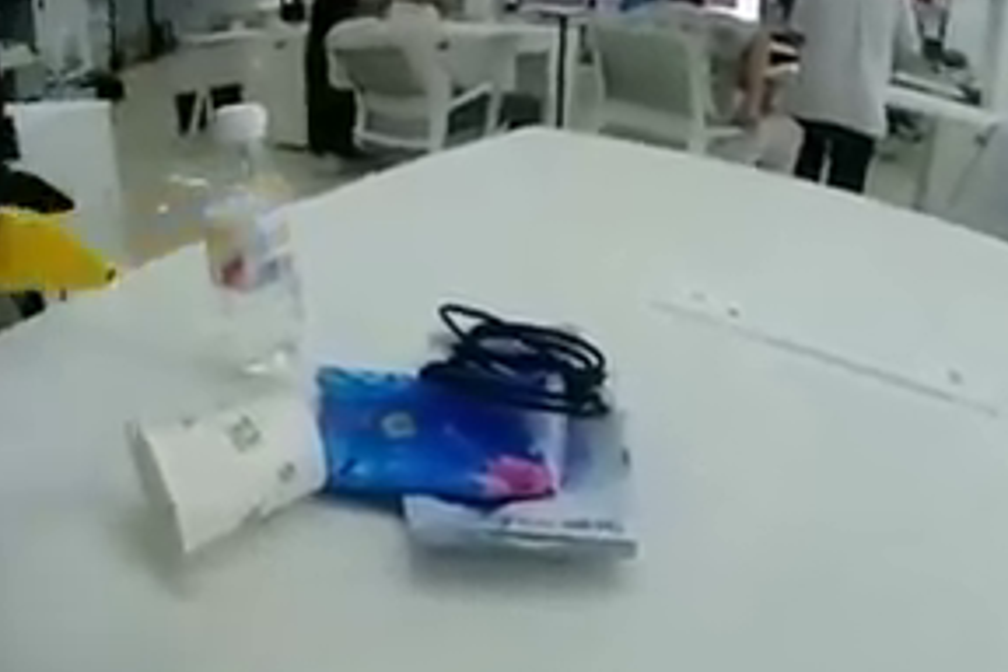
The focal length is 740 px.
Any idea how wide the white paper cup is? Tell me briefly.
Maybe 0.054m.
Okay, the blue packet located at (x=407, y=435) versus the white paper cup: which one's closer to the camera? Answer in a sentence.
The white paper cup is nearer.
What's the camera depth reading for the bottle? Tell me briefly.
0.426m or so.
